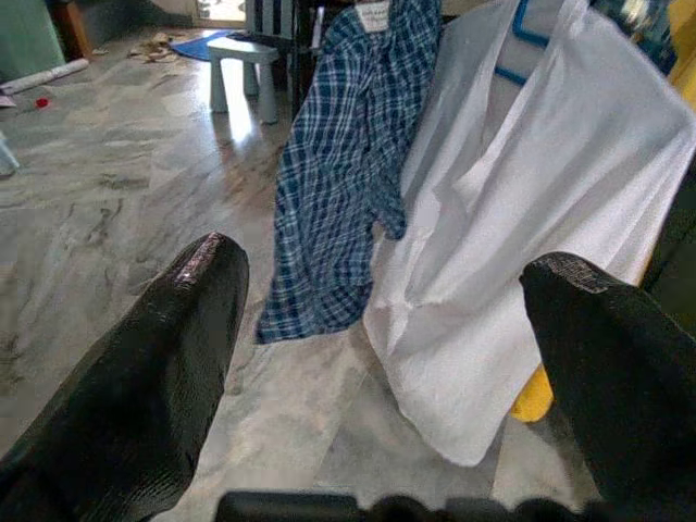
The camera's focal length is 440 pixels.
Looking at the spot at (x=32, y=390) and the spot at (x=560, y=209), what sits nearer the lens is the spot at (x=560, y=209).
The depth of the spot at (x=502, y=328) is 582 mm.
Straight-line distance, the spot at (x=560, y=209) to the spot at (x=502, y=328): 180 mm.
